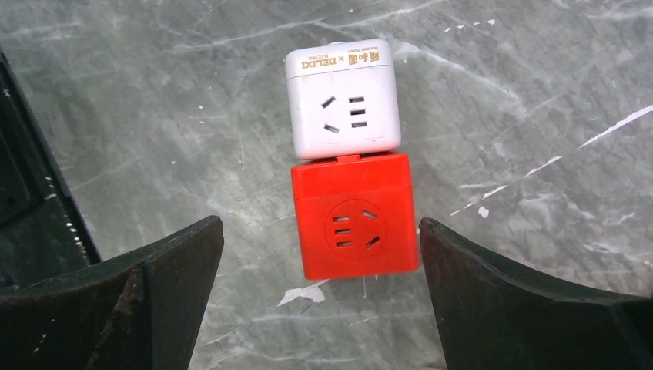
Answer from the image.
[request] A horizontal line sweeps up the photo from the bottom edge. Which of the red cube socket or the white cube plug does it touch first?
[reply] the red cube socket
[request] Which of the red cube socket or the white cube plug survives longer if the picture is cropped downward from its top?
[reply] the red cube socket
